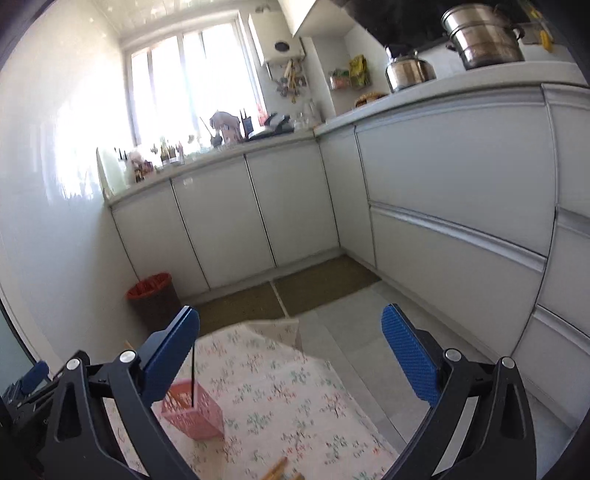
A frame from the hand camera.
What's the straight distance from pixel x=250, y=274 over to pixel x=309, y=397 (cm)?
97.4 cm

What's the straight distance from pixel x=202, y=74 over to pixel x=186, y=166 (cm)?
112.4 cm

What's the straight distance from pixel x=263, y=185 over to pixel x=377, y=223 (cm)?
60.1 cm

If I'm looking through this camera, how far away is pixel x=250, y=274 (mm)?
1273 mm

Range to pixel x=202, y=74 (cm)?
139.5 cm

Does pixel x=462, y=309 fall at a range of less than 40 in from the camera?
Yes

